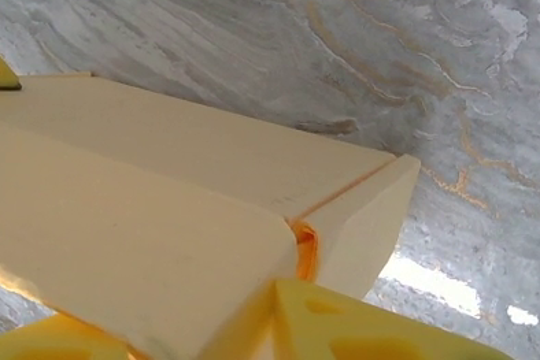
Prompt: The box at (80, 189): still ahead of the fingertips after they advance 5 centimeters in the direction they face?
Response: No.

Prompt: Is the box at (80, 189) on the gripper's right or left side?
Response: Left.

